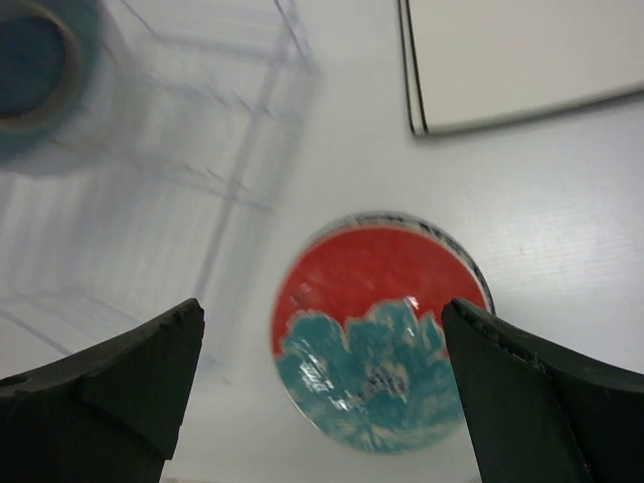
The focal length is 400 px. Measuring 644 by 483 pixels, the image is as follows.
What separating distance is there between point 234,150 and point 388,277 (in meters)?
0.245

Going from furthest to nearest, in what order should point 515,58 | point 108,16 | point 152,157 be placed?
point 108,16
point 152,157
point 515,58

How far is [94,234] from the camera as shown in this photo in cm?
54.5

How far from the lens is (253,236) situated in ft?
1.499

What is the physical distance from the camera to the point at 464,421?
330 millimetres

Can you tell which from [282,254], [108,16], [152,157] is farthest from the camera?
[108,16]

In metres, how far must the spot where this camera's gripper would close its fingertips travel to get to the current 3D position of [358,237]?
0.236

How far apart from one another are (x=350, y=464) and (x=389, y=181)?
0.288 metres

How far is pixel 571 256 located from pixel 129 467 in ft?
1.197

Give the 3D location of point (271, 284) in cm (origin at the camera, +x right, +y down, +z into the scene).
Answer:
(-6.2, 4.5, 44.3)

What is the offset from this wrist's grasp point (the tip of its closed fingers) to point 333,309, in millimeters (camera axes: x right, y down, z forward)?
(9, 41, 243)

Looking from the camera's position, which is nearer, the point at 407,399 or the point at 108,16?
the point at 407,399

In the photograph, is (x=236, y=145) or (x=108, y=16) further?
(x=108, y=16)

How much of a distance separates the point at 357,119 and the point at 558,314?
272 millimetres

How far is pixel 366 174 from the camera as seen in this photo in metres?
0.416

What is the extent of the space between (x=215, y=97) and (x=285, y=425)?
1.299ft

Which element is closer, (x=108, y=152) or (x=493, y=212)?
(x=493, y=212)

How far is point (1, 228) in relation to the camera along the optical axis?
61.6cm

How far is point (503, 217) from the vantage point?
366 mm

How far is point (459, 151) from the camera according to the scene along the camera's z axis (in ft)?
1.265

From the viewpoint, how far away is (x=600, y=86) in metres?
0.327

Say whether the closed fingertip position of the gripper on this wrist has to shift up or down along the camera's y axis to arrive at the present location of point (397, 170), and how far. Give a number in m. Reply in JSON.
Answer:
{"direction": "up", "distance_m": 0.099}

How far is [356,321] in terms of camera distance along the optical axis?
0.384 meters

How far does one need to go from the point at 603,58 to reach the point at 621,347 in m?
0.243

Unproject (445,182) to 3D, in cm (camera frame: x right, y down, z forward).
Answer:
(11.6, -6.0, 38.8)

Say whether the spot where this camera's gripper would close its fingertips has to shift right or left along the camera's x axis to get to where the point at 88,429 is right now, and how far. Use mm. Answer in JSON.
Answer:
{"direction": "left", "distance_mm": 45}

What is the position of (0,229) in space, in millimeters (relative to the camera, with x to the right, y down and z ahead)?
(-514, -22, 616)
